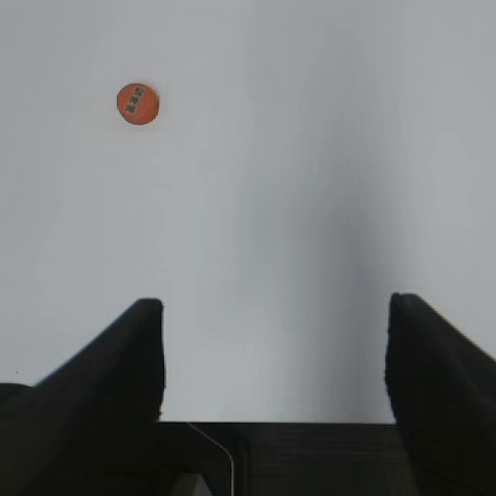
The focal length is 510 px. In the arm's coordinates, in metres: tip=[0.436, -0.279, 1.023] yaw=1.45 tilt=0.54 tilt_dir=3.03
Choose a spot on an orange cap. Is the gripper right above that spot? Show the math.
Orange cap: pixel (138, 103)
Going straight down, the gripper lands at: (274, 301)
Gap right in the image ~ -0.100 m
Gap up in the image ~ 0.146 m
Image right, in the arm's axes = (cos(yaw), sin(yaw)) = (cos(1.45), sin(1.45)) = (0.121, 0.993)
Image up, in the arm's axes = (-sin(yaw), cos(yaw)) = (-0.993, 0.121)
Move = gap right * image right + gap up * image up = -0.100 * (0.121, 0.993) + 0.146 * (-0.993, 0.121) = (-0.157, -0.082) m
Goal = tip + move = (0.436, -0.279) + (-0.157, -0.082) = (0.279, -0.361) m
Distance to move = sqrt((-0.157)**2 + (-0.082)**2) = 0.177 m
Lined up (within 0.02 m)? 0.177 >= 0.02, so no
